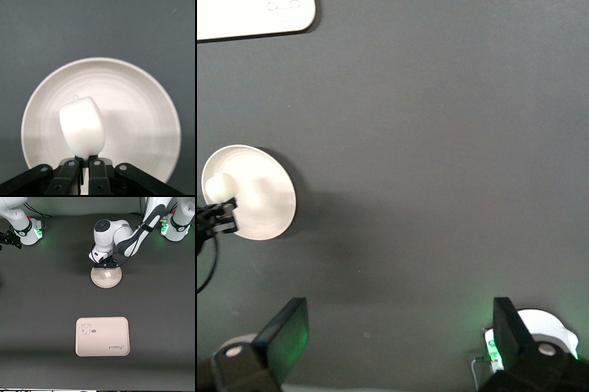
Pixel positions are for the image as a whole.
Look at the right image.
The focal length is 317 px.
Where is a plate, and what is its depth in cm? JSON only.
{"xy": [262, 197], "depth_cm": 64.1}
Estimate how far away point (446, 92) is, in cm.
54.0
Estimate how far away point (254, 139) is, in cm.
61.2
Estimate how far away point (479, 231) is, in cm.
61.6
